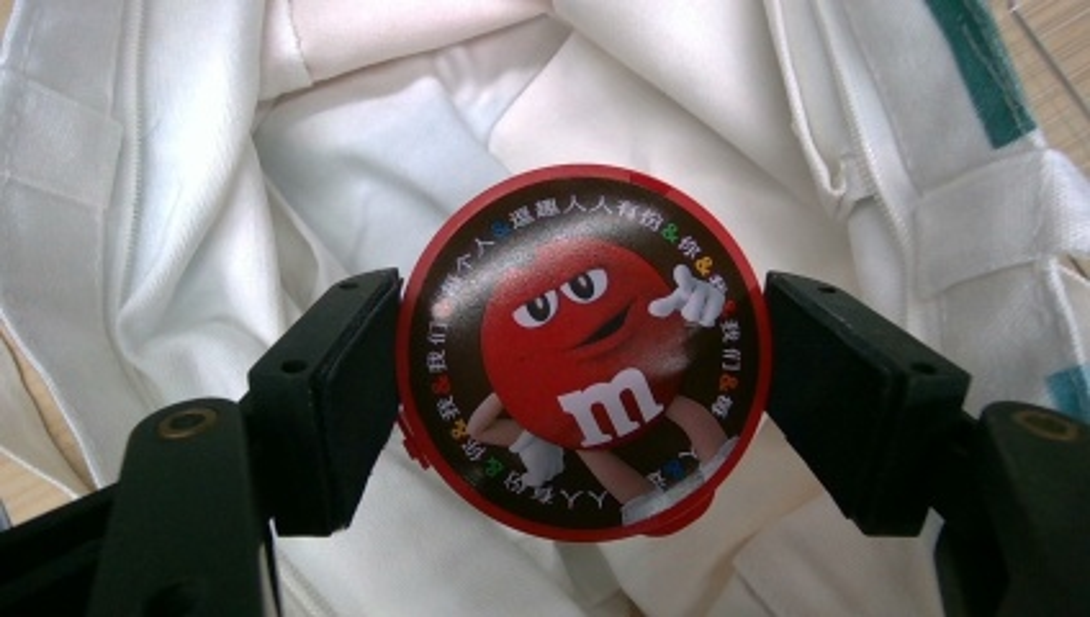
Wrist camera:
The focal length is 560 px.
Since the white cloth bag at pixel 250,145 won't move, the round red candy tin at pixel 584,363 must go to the left in the image to meet it.
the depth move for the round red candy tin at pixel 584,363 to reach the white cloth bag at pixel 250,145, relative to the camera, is farther
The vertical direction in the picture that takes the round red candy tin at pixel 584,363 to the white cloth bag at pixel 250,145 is up.
